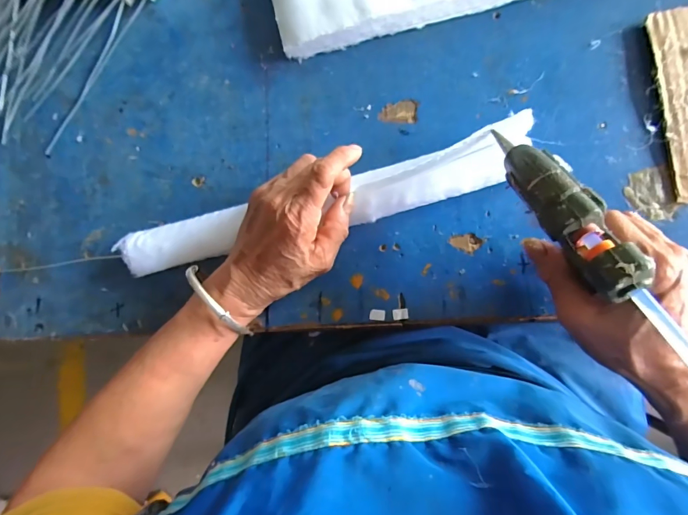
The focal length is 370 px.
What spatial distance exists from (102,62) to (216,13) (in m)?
0.12

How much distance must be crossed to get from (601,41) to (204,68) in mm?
330

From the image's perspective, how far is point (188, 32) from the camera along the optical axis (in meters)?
0.33

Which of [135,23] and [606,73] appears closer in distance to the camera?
[606,73]

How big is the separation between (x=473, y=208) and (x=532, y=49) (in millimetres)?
139

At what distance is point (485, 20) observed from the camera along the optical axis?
30.6 cm

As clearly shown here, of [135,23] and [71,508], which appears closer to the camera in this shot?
[71,508]

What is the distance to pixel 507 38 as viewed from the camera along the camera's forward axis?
0.31 m

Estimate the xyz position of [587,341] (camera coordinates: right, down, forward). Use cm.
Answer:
(14.9, 5.1, 22.7)

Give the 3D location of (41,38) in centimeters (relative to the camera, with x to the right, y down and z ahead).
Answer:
(-27.1, -19.7, 33.3)

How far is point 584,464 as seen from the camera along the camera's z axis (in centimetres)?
16.6

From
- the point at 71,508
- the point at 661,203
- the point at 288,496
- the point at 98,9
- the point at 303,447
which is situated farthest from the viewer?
the point at 98,9

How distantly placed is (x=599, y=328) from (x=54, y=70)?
47.8 centimetres

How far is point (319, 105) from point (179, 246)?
0.17 metres

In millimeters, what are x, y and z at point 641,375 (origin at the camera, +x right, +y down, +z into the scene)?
(172, 68, 216)

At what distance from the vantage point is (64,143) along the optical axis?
33.7 cm

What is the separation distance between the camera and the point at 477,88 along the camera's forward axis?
0.31 metres

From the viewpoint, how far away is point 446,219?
0.30m

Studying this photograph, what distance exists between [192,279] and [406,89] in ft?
0.75

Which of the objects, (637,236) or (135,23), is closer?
(637,236)

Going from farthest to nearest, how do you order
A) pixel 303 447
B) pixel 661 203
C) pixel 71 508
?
1. pixel 661 203
2. pixel 71 508
3. pixel 303 447

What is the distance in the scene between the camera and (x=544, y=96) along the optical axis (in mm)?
301

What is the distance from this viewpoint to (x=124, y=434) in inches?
10.02
